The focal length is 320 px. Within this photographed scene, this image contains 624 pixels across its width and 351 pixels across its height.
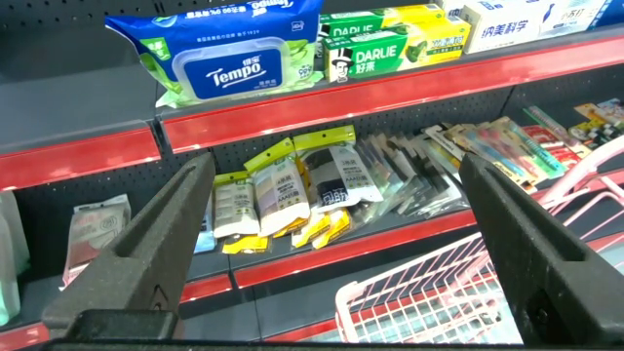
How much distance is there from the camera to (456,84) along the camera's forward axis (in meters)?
0.399

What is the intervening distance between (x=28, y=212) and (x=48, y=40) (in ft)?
1.479

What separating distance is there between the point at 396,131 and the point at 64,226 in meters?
0.819

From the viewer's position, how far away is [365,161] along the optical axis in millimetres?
736

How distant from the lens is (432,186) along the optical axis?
2.315ft

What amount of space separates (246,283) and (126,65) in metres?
0.460

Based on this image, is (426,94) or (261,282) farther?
(261,282)

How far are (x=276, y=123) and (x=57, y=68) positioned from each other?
32.3 cm

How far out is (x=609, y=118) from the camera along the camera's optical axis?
3.098 ft

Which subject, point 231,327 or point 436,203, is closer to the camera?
point 436,203

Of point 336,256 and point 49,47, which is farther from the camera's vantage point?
point 336,256

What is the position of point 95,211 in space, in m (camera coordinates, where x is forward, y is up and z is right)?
(0.718, -0.079, -0.482)

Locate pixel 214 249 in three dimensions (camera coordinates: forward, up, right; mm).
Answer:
(682, -155, -201)

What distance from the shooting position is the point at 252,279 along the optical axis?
67.4cm

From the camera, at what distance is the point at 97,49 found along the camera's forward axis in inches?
18.13

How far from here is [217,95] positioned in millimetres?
329

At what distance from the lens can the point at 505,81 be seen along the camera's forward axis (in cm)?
41.8
